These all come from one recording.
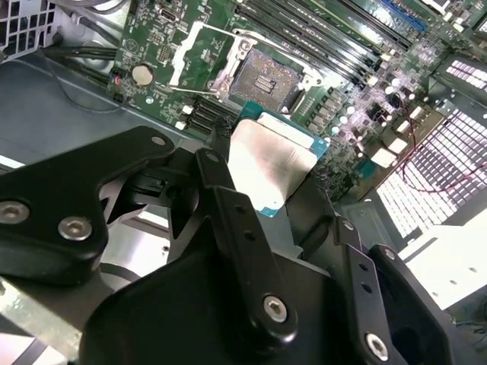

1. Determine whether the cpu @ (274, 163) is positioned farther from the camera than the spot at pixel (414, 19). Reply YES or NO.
NO
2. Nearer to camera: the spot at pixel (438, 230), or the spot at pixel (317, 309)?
spot at pixel (317, 309)
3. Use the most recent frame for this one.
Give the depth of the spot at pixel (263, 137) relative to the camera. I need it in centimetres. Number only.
13.9
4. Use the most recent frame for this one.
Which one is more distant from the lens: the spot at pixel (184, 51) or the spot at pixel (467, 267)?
spot at pixel (467, 267)
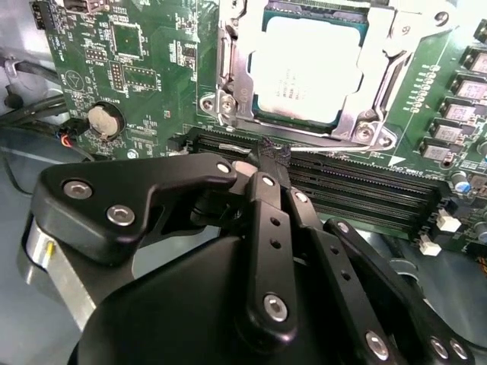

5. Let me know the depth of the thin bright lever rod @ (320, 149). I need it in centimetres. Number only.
16.2
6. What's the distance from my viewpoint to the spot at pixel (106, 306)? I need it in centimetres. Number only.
5.7
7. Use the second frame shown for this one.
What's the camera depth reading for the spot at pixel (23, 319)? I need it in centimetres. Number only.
13.4
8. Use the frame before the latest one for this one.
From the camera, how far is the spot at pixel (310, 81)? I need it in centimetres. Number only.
30.1
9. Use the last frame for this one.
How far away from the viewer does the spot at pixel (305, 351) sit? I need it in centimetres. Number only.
6.5
